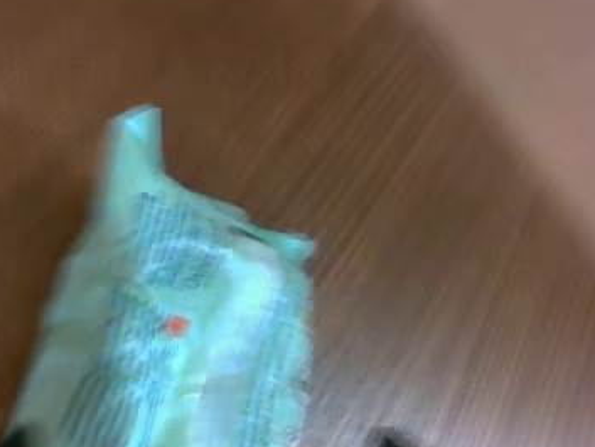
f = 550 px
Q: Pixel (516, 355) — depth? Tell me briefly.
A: About 28.0 cm.
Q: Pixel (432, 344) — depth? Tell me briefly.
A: About 24.3 cm.
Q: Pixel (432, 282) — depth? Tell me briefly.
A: About 25.3 cm.
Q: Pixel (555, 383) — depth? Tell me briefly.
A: About 29.4 cm.
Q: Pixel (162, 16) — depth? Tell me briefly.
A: About 19.5 cm.
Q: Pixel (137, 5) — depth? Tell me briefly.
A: About 18.9 cm.
